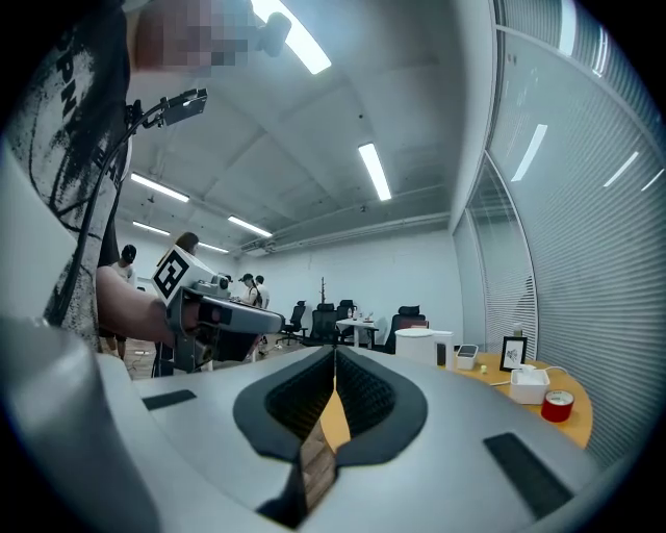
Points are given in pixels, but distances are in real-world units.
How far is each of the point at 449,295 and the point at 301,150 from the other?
4.007 m

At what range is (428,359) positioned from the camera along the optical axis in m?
0.404

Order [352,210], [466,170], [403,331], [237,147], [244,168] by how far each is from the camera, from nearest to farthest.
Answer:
[403,331]
[466,170]
[237,147]
[244,168]
[352,210]

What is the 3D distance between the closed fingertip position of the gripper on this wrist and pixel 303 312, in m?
4.233

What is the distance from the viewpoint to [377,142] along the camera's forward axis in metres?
2.232

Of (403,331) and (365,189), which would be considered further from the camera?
(365,189)

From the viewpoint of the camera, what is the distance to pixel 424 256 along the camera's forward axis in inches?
126.81

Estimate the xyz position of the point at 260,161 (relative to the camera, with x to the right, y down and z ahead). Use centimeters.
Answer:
(-148.2, -212.8, 262.1)

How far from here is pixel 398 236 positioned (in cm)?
362.0

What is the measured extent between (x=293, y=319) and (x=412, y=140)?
188.52 inches

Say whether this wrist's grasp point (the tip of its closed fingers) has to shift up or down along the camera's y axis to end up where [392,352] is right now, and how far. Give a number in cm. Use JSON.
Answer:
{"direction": "down", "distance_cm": 109.3}

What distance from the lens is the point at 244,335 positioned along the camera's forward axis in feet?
0.603

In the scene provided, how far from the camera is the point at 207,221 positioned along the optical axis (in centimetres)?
413.4

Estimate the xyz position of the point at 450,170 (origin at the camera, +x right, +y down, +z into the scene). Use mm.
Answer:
(1946, -1660, 2051)

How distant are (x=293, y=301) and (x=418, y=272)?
3585mm

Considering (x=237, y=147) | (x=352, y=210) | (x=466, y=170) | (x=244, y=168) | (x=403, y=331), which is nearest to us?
(x=403, y=331)

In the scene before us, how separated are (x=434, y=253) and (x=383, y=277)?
1.271m

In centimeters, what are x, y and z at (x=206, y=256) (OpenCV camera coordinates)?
(-516.9, -47.3, 530.5)

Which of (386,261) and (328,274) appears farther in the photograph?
(328,274)

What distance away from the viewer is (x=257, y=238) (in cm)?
483.5

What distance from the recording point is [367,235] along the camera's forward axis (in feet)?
13.192

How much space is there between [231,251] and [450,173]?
7026 millimetres

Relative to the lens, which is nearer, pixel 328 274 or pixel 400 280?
pixel 400 280

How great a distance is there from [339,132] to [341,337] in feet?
12.702

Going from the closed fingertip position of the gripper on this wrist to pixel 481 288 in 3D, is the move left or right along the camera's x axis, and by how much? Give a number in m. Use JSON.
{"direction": "right", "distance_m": 1.993}

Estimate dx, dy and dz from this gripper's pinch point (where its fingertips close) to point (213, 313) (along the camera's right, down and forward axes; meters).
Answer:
(-0.138, 0.002, 0.051)

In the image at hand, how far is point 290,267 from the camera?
202.44 inches
